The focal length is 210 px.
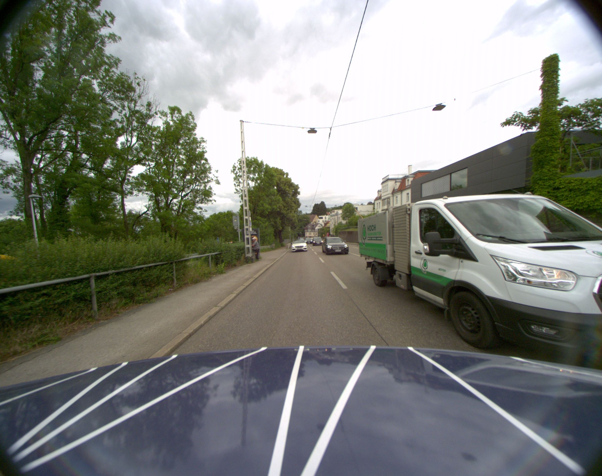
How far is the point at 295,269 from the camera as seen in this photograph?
11.1 meters

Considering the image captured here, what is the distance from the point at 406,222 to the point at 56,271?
651 cm

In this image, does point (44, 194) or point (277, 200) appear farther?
point (277, 200)

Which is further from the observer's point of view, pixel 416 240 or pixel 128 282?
pixel 128 282

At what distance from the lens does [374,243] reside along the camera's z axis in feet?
19.9

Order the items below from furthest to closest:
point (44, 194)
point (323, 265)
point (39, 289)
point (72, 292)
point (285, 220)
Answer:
point (285, 220)
point (44, 194)
point (323, 265)
point (72, 292)
point (39, 289)

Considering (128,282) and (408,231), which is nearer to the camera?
(408,231)

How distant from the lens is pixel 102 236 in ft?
75.0

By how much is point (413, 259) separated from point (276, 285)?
500cm

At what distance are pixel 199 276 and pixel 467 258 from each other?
8071 millimetres

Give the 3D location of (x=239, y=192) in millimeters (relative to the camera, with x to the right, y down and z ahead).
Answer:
(-9323, -7149, 31335)

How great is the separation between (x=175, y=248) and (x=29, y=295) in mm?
3562

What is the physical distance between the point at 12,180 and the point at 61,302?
2647 centimetres

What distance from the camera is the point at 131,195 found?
59.1ft

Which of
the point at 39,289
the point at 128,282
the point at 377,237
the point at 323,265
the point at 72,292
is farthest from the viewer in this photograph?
the point at 323,265

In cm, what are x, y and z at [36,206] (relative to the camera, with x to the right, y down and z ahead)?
(-2137, -275, 1698)

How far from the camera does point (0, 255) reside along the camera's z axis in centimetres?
355

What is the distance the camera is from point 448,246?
366cm

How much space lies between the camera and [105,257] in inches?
180

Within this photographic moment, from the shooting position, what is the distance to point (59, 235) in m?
17.8

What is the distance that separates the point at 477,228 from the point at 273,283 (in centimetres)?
630

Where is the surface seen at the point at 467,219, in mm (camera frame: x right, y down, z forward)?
(3623, -468, 4633)

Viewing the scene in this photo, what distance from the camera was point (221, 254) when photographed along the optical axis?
33.4ft
